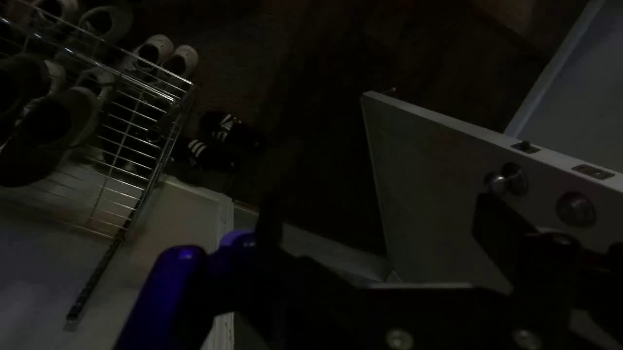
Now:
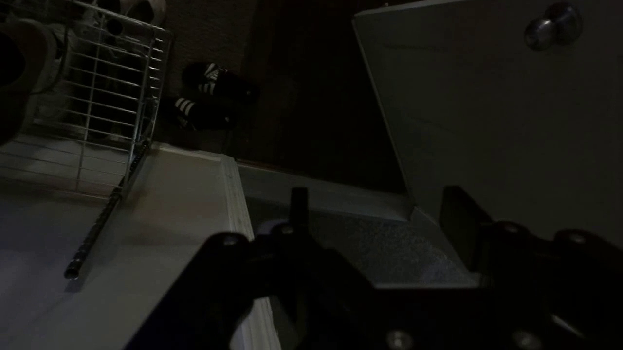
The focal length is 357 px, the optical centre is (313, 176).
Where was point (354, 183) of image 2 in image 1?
[338, 239]
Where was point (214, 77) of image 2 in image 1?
[228, 127]
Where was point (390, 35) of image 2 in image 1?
[390, 123]
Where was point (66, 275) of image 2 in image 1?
[67, 317]
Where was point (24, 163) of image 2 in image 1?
[45, 187]
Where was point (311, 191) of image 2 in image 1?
[298, 240]
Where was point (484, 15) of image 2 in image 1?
[461, 145]
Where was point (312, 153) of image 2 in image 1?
[304, 205]
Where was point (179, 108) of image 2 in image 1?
[191, 149]
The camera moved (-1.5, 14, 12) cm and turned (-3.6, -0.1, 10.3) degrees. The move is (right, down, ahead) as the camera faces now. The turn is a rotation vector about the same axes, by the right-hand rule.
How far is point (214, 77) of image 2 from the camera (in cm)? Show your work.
Match in image 1: (228, 127)
Lens distortion: small
With the camera's turn undone = (228, 127) rotated by (3.6, 0.1, -10.3) degrees = (218, 120)
Shift in y = 120 - 77 = 43 px
Pixels from centre = 120 - 176 = -56 px
Depth = (focal length × move down - pixels from centre × move ahead) / shift = (357 × 14 - (-56) × 12) / 43 = (4998 - (-672)) / 43 = 5670 / 43 = 131.9 cm
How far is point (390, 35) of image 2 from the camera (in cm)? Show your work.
Match in image 1: (390, 123)
Lens distortion: small
With the camera's turn undone = (390, 123) rotated by (3.6, 0.1, -10.3) degrees = (379, 87)
Shift in y = 87 - 35 = 52 px
Pixels from centre = 87 - 176 = -89 px
Depth = (focal length × move down - pixels from centre × move ahead) / shift = (357 × 14 - (-89) × 12) / 52 = (4998 - (-1068)) / 52 = 6066 / 52 = 116.7 cm
